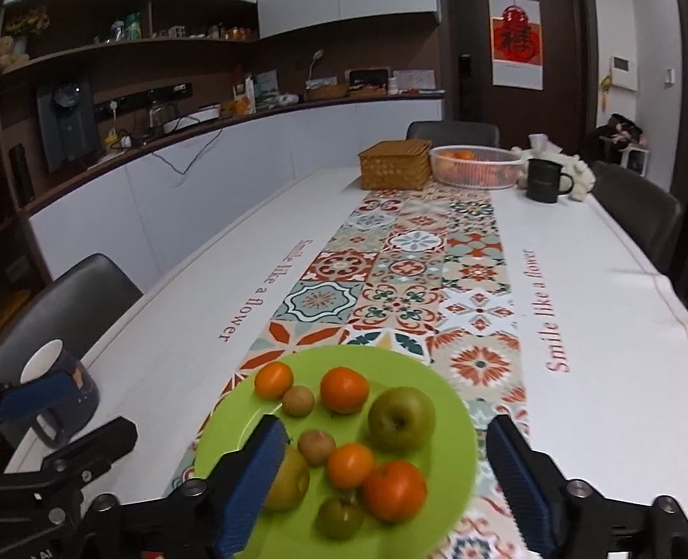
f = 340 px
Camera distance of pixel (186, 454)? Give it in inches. 10 in.
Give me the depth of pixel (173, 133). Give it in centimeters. 121 cm.
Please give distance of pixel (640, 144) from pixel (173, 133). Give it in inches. 93 in.
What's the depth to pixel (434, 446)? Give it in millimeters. 225 mm.
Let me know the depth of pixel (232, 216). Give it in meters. 1.51 m.
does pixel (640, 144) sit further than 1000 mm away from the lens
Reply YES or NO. YES.
